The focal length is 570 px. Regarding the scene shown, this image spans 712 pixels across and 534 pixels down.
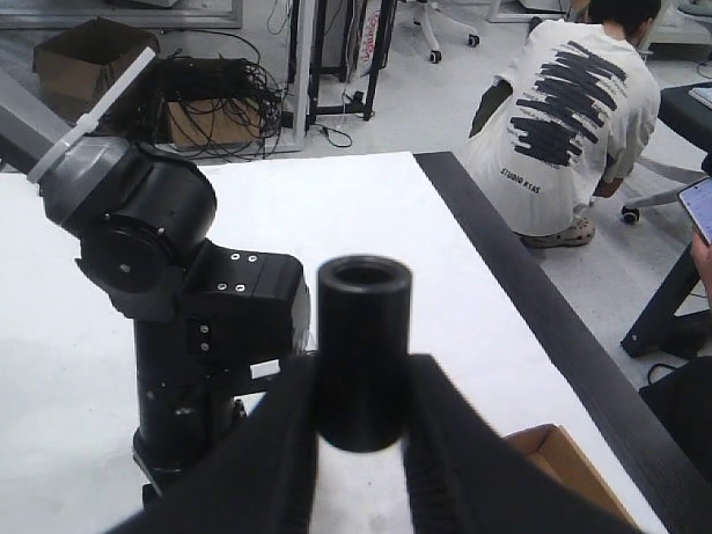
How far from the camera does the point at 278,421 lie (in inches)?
3.52

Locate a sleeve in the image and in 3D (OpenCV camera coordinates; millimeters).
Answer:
(364, 334), at (1, 12, 102)

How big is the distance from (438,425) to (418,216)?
0.70m

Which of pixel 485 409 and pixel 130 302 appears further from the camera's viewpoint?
pixel 485 409

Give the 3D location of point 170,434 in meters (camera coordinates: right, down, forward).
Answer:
(-0.116, 0.105, 0.365)

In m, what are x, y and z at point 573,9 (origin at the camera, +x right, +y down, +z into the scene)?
(1.227, -1.449, 3.150)

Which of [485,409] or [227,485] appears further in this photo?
[485,409]

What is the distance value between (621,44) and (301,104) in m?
1.06

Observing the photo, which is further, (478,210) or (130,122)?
(130,122)

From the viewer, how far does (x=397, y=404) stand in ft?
0.36

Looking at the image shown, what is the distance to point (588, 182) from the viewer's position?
159.7cm

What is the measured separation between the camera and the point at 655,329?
1.58 metres

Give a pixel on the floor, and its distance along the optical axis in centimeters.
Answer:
(454, 92), 259.4 centimeters

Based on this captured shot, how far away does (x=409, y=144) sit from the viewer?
222.6 cm

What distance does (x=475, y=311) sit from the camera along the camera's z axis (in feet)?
2.19

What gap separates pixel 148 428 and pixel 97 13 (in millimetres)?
2939

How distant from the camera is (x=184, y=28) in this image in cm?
275.5

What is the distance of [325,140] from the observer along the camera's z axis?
2.17 m

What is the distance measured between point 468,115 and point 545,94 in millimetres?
976
